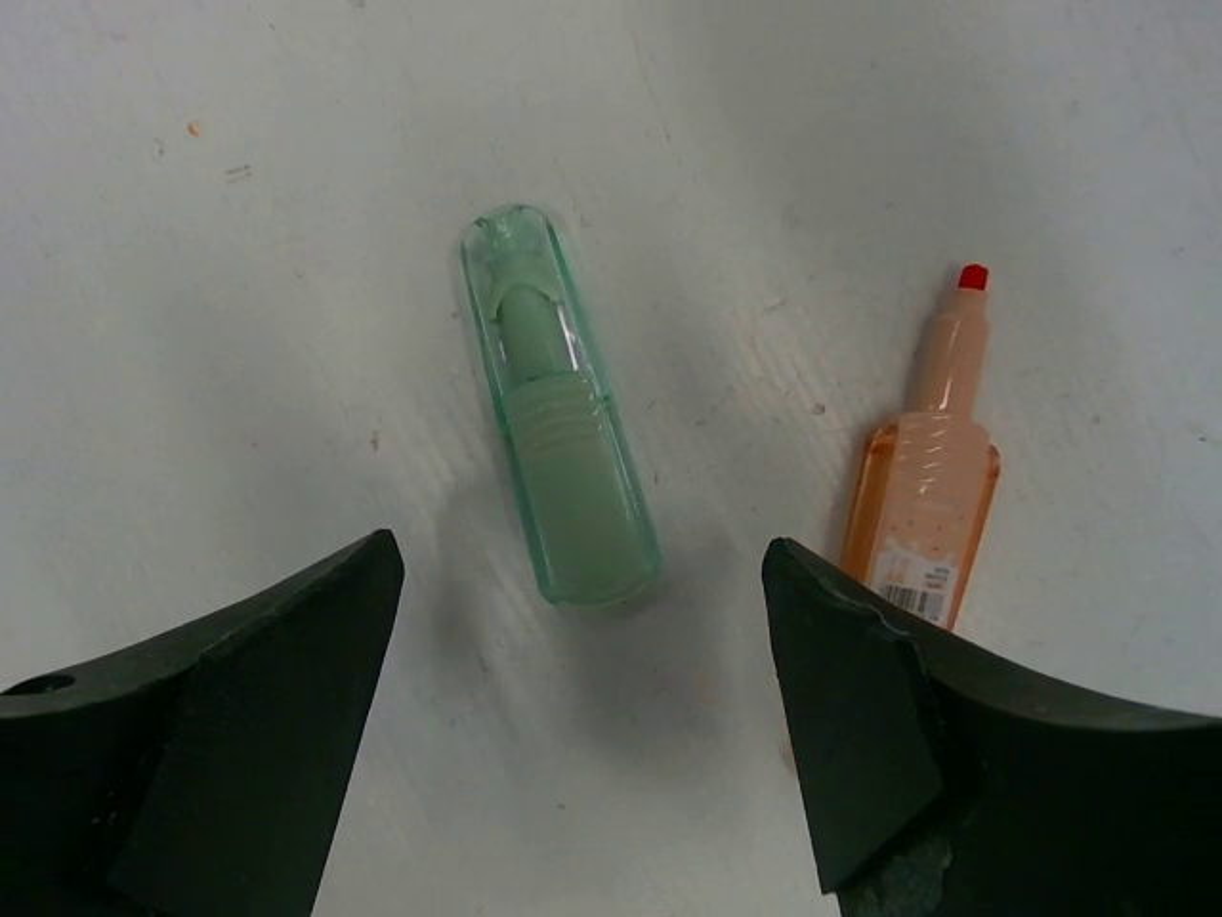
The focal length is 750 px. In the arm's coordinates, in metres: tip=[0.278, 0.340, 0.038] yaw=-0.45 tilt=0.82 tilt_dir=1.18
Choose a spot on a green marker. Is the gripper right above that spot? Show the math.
Green marker: pixel (592, 539)
Going straight down, the gripper lands at: (583, 547)
Gap right in the image: about 0.001 m
Gap up in the image: about 0.002 m
Image right, in the arm's axes = (cos(yaw), sin(yaw)) = (cos(-0.45), sin(-0.45)) = (0.900, -0.435)
Image up, in the arm's axes = (-sin(yaw), cos(yaw)) = (0.435, 0.900)
Move = gap right * image right + gap up * image up = 0.001 * (0.900, -0.435) + 0.002 * (0.435, 0.900) = (0.002, 0.001) m
Target = tip + move = (0.278, 0.340) + (0.002, 0.001) = (0.280, 0.341) m
Distance to move = sqrt(0.002^2 + 0.001^2) = 0.002 m
Lined up (within 0.02 m)? 0.002 < 0.02, so yes
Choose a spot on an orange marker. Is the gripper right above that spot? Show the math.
Orange marker: pixel (930, 467)
Going straight down, the gripper lands at: (583, 547)
Gap right in the image: about 0.069 m
Gap up in the image: about 0.018 m
Image right, in the arm's axes = (cos(yaw), sin(yaw)) = (cos(-0.45), sin(-0.45)) = (0.900, -0.435)
Image up, in the arm's axes = (-sin(yaw), cos(yaw)) = (0.435, 0.900)
Move = gap right * image right + gap up * image up = 0.069 * (0.900, -0.435) + 0.018 * (0.435, 0.900) = (0.070, -0.014) m
Target = tip + move = (0.278, 0.340) + (0.070, -0.014) = (0.348, 0.326) m
Distance to move = sqrt(0.070^2 + (-0.014)^2) = 0.071 m
Lined up (within 0.02 m)? 0.071 >= 0.02, so no
